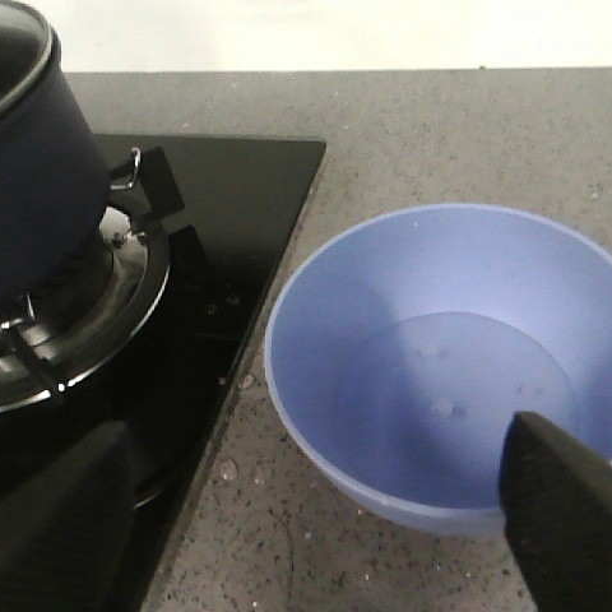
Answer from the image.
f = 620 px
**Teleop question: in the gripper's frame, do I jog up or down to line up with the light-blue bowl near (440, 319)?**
down

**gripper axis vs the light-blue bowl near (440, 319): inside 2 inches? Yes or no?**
no

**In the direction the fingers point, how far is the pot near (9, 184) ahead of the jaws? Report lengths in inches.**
6.7 inches

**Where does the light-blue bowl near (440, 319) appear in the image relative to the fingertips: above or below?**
above

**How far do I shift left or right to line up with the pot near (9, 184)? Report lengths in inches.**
5.2 inches to the left

